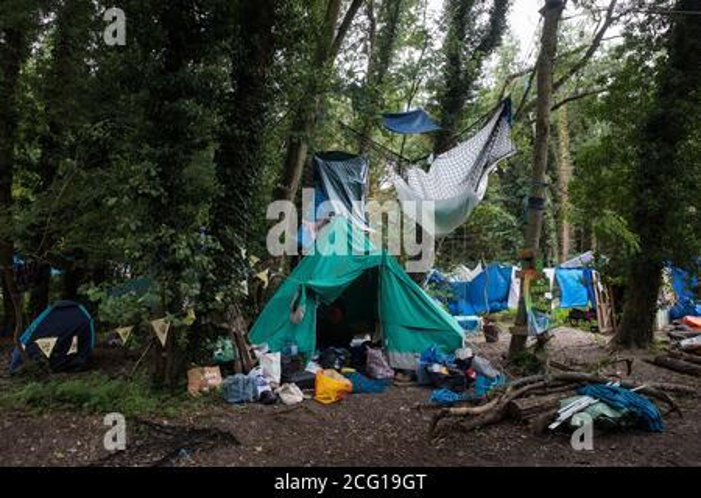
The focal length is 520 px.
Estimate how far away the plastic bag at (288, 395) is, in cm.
544.5
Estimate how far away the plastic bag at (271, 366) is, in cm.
581.2
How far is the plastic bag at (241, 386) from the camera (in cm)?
524.2
